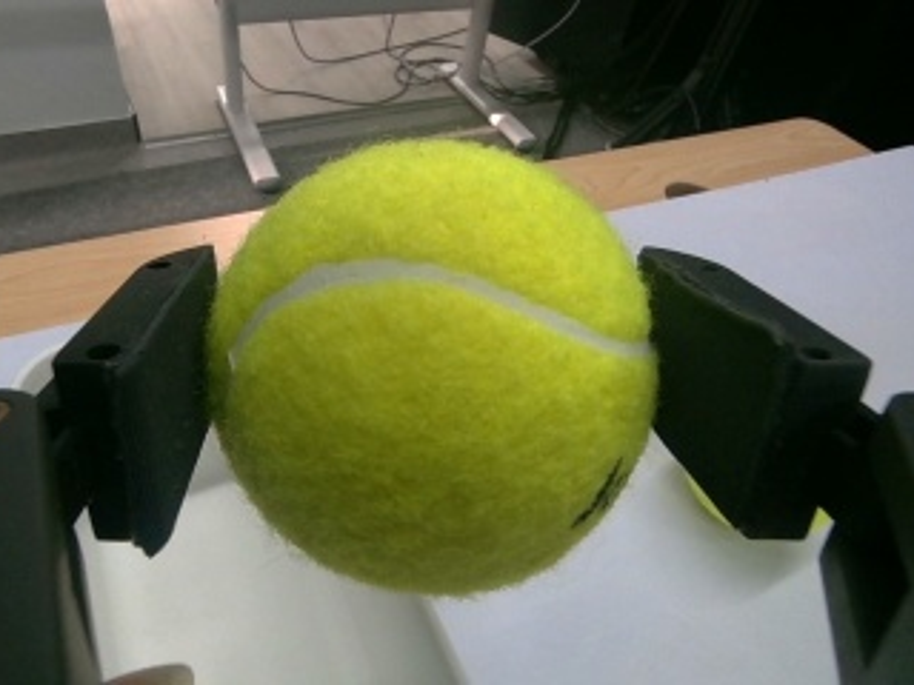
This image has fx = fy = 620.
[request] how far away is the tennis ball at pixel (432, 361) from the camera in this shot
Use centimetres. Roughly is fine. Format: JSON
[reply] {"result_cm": 8}
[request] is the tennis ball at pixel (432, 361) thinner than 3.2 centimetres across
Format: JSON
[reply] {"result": false}
